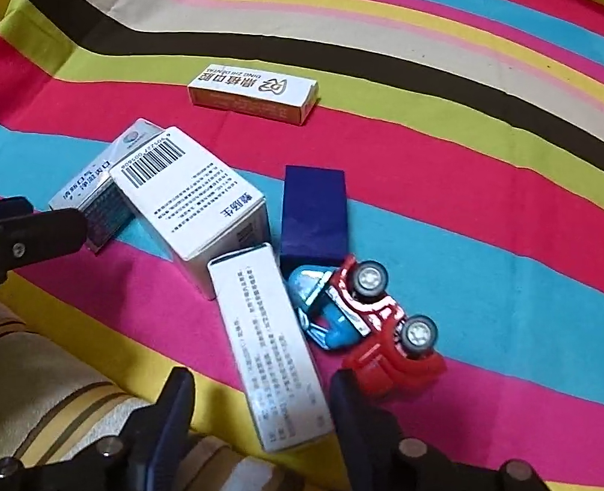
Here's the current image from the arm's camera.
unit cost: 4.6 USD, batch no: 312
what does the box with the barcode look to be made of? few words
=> thin printed cardboard
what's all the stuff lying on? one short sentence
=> It's lying on a cloth with wide multicoloured stripes.
Give the depth of the long white box near (270, 348) relative to the camera. In m, please. Leave out the unit.
=> 0.115
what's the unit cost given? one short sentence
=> The unit cost is 4.6 USD.
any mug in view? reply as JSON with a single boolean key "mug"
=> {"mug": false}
How far apart, point to point, are the orange-edged white box near (255, 94) and the spot near (29, 387) in m? Leave out the unit.
=> 0.192
Find the depth of the spot near (29, 387). In m, please. Leave out the unit.
=> 0.099
